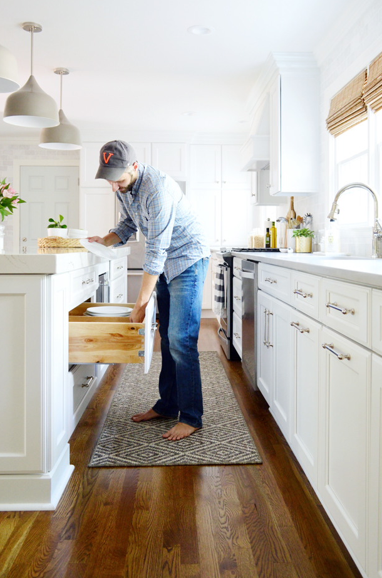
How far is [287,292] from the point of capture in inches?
75.5

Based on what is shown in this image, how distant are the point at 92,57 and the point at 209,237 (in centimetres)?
292

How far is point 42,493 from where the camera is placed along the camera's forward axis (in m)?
1.51

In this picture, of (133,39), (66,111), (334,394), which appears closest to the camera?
(334,394)

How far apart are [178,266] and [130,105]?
355cm

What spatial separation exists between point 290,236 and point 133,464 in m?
2.43

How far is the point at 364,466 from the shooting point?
105cm

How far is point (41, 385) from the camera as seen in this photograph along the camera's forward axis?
1488 millimetres

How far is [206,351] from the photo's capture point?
3.97 meters

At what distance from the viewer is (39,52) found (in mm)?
3666

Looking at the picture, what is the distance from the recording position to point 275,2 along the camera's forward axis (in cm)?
283

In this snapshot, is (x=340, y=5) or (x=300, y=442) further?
(x=340, y=5)

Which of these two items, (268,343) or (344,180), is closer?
(268,343)

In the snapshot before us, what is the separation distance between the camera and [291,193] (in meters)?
3.58

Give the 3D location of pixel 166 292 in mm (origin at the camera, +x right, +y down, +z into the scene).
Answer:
(-122, 17, 2249)

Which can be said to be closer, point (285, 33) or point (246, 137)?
point (285, 33)

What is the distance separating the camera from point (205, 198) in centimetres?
616

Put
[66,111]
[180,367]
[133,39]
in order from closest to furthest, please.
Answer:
[180,367] < [133,39] < [66,111]

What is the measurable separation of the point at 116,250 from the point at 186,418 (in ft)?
4.83

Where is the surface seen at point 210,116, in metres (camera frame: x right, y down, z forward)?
(0.23, -2.05, 5.30)

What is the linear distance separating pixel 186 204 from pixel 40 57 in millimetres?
2571

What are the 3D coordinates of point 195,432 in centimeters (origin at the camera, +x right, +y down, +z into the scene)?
(2, 70, 217)

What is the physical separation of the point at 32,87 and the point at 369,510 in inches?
111
